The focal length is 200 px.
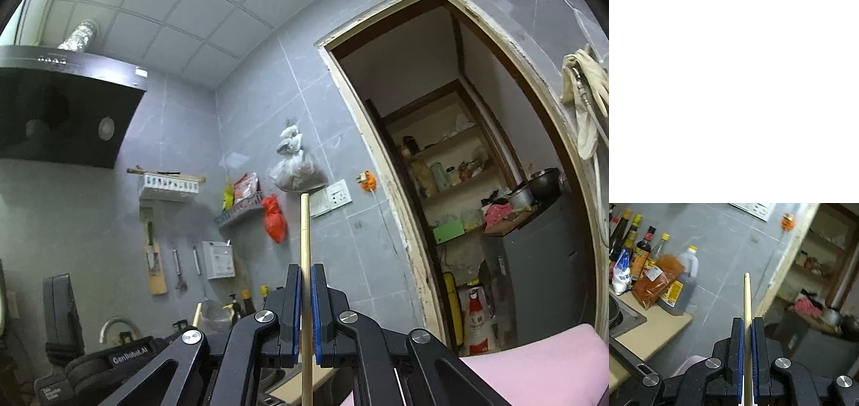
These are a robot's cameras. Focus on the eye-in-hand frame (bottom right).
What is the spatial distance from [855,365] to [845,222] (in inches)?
62.26

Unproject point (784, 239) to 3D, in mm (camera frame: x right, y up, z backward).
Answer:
(196, 248, -728)

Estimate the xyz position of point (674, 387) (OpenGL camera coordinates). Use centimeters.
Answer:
(-2.5, -3.5, -7.7)

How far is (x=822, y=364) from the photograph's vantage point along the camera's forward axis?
46.95 inches

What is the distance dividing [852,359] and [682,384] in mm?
1452

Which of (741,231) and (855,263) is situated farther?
(855,263)

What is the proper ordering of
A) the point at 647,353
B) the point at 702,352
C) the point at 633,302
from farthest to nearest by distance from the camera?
the point at 702,352 > the point at 633,302 > the point at 647,353

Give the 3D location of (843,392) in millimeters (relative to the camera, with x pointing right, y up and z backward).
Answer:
(40, -35, -62)

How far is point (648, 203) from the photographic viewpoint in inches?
28.69

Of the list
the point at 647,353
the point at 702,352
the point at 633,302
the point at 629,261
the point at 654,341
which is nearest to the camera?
the point at 647,353

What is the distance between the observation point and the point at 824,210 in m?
1.876

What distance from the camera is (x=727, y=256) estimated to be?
2.461ft

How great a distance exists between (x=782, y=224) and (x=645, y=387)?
759mm

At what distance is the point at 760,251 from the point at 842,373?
1071 millimetres

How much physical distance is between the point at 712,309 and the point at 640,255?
1.177 ft

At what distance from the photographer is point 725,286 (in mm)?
773

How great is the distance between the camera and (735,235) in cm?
73.3

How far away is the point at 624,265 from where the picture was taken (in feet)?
2.023

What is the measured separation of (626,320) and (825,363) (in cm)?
118.0

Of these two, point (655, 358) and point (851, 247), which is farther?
point (851, 247)

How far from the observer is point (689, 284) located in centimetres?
69.8

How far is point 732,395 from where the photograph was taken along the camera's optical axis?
0.245 ft

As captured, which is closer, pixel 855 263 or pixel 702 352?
pixel 702 352
